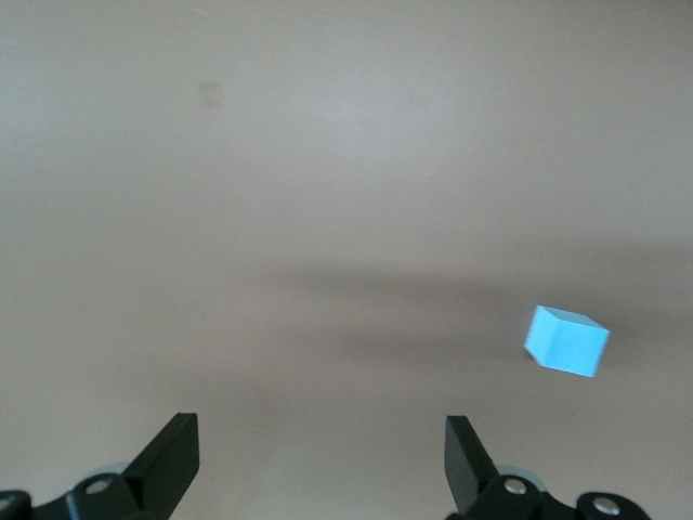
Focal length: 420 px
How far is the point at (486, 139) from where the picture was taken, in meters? About 0.489 m from the camera.
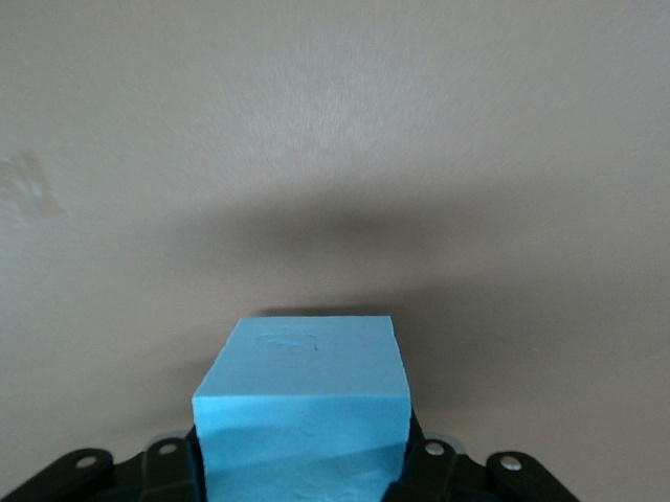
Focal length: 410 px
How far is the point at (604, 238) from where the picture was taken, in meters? About 0.167 m from the camera.
